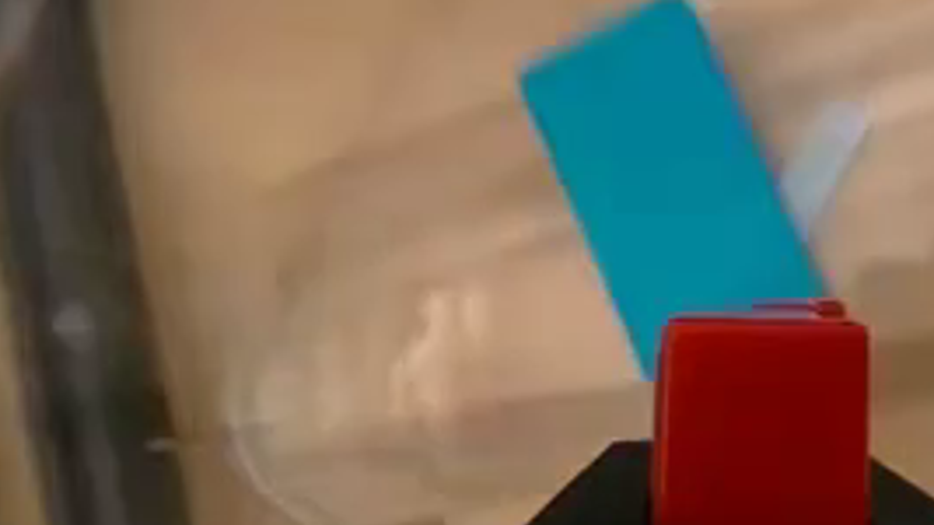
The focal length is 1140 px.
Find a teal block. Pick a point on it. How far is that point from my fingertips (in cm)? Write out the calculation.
Where the fingertips would meet: at (727, 493), depth ~ 11.0 cm
Teal block: at (666, 180), depth ~ 20.5 cm
Ahead = object depth - fingertip depth = 20.5 - 11.0 = 9.5 cm
Right of the fingertips ~ -0.2 cm
Down from the fingertips ~ -4.0 cm
Straight-line distance = sqrt(ahead**2 + right**2 + down**2) = sqrt(9.5**2 + (-0.2)**2 + (-4.0)**2) = 10.3 cm
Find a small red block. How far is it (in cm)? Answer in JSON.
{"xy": [760, 442], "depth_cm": 8.6}
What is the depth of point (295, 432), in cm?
24.0
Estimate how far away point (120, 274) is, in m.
0.250
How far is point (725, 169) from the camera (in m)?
0.202
